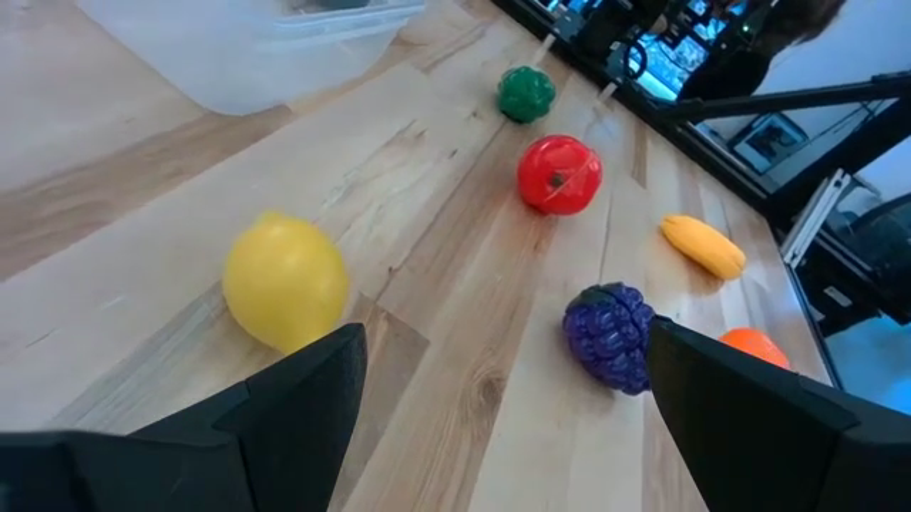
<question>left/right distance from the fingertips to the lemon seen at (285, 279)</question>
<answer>Left 6.9 cm.</answer>
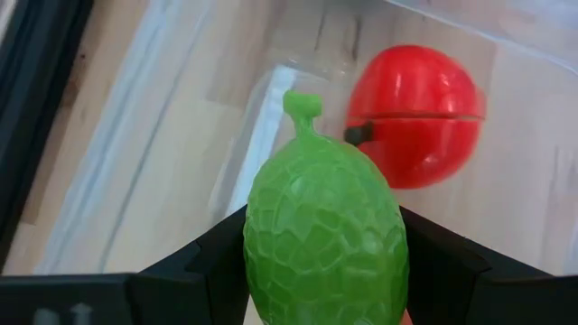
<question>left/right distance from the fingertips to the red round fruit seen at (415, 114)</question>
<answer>Right 3.6 cm.</answer>
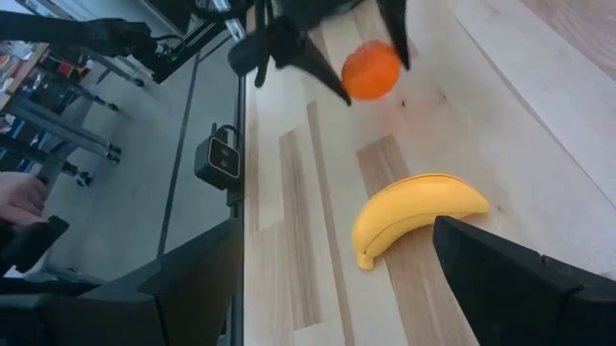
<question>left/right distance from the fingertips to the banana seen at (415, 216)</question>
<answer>Right 6.1 cm.</answer>
